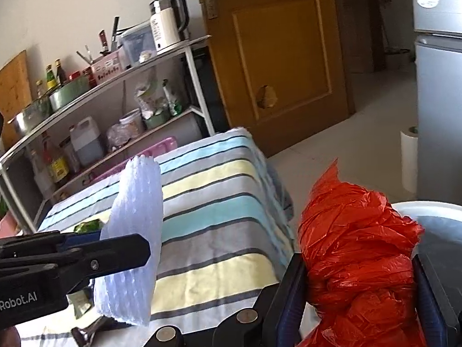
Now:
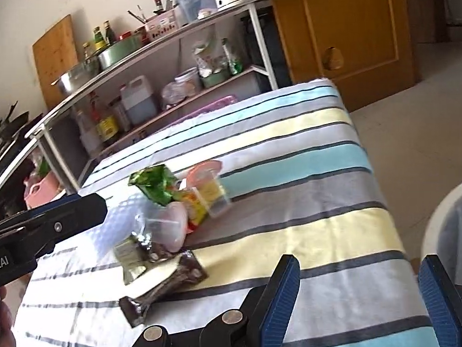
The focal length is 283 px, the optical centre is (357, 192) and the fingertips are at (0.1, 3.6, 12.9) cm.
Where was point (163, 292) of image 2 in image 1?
[102, 323]
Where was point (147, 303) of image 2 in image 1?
[92, 331]
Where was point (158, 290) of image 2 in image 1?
[99, 321]
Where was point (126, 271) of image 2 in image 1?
[76, 307]
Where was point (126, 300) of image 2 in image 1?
[76, 330]
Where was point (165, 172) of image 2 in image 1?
[100, 225]
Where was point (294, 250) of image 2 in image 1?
[191, 289]
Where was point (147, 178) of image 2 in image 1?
[87, 231]
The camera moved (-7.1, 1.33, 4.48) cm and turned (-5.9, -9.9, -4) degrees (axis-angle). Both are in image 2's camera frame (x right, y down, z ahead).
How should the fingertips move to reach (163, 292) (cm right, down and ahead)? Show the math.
Match in image 1: (102, 323)
Lens distortion: too large to triangulate
Estimated depth ~ 16.8 cm
Right of the camera ~ -14.8 cm
Down from the camera ~ 7.6 cm
Offset = (right, down, depth) - fingertips = (-14.8, 7.6, 16.8) - (0.1, 3.6, 12.9) = (-14.9, 4.0, 3.9) cm
Would the fingertips close on that exact spot? no
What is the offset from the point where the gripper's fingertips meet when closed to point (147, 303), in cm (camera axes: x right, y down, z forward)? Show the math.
Match in image 1: (92, 331)
Lens distortion: too large to triangulate
Estimated depth ~ 16.0 cm
Right of the camera ~ -16.2 cm
Down from the camera ~ 8.6 cm
Offset = (right, down, depth) - fingertips = (-16.2, 8.6, 16.0) - (0.1, 3.6, 12.9) = (-16.3, 5.0, 3.1) cm
Would the fingertips close on that exact spot? no
